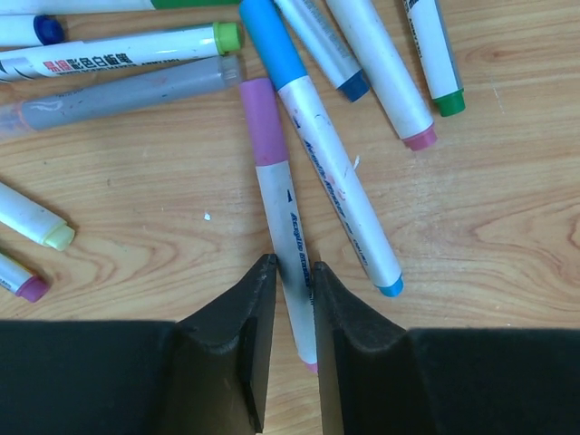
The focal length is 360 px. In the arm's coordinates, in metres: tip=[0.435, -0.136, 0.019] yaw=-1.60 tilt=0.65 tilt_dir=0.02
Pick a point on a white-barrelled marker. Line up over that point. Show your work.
White-barrelled marker: pixel (288, 227)
Spot straight below the gripper: (293, 264)
Error right in the picture ≈ -0.002 m
Error up in the picture ≈ 0.018 m
Picture right, in the arm's axes = (cos(yaw), sin(yaw)) = (cos(-1.60), sin(-1.60)) = (-0.029, -1.000)
Picture up, in the arm's axes = (-sin(yaw), cos(yaw)) = (1.000, -0.029)
Move = error right × picture right + error up × picture up = -0.002 × (-0.029, -1.000) + 0.018 × (1.000, -0.029) = (0.018, 0.001) m
Target = tip + move = (0.435, -0.136) + (0.018, 0.001) = (0.453, -0.135) m
Length of the move = √(0.018² + 0.001²) = 0.018 m
Lined up to begin with (within 0.02 m)? 0.018 < 0.02, so yes
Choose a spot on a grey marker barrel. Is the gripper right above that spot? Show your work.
Grey marker barrel: pixel (118, 95)
Spot straight below the gripper: (293, 264)
Error right in the picture ≈ -0.063 m
Error up in the picture ≈ 0.066 m
Picture right, in the arm's axes = (cos(yaw), sin(yaw)) = (cos(-1.60), sin(-1.60)) = (-0.029, -1.000)
Picture up, in the arm's axes = (-sin(yaw), cos(yaw)) = (1.000, -0.029)
Move = error right × picture right + error up × picture up = -0.063 × (-0.029, -1.000) + 0.066 × (1.000, -0.029) = (0.068, 0.061) m
Target = tip + move = (0.435, -0.136) + (0.068, 0.061) = (0.503, -0.075) m
Length of the move = √(0.068² + 0.061²) = 0.091 m
Lined up (within 0.02 m)? 0.091 ≥ 0.02, so no
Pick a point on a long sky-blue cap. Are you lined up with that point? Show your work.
Long sky-blue cap: pixel (272, 41)
Spot straight below the gripper: (293, 264)
Error right in the picture ≈ -0.007 m
Error up in the picture ≈ 0.084 m
Picture right, in the arm's axes = (cos(yaw), sin(yaw)) = (cos(-1.60), sin(-1.60)) = (-0.029, -1.000)
Picture up, in the arm's axes = (-sin(yaw), cos(yaw)) = (1.000, -0.029)
Move = error right × picture right + error up × picture up = -0.007 × (-0.029, -1.000) + 0.084 × (1.000, -0.029) = (0.084, 0.005) m
Target = tip + move = (0.435, -0.136) + (0.084, 0.005) = (0.519, -0.131) m
Length of the move = √(0.084² + 0.005²) = 0.084 m
Lined up (within 0.02 m)? 0.084 ≥ 0.02, so no
